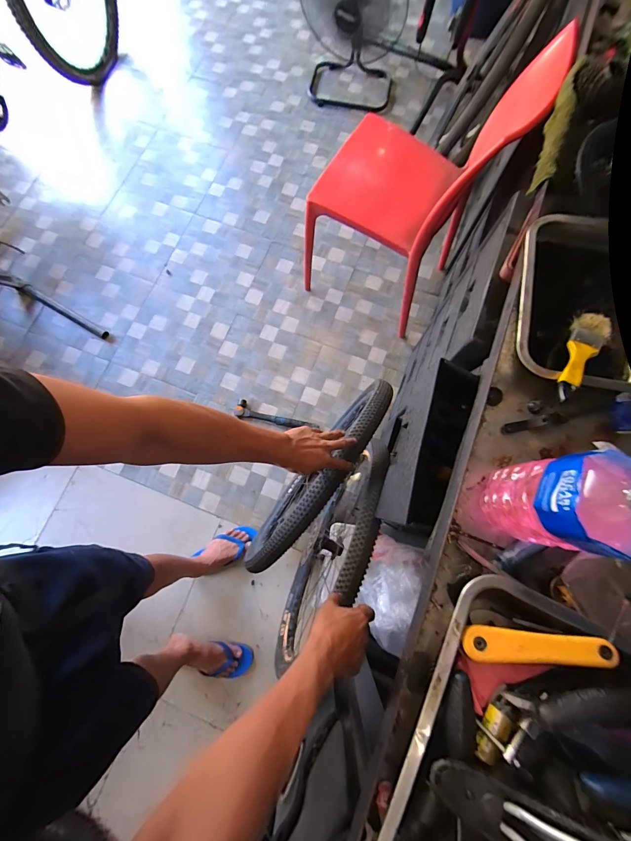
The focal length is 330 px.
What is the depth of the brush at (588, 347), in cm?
44.6
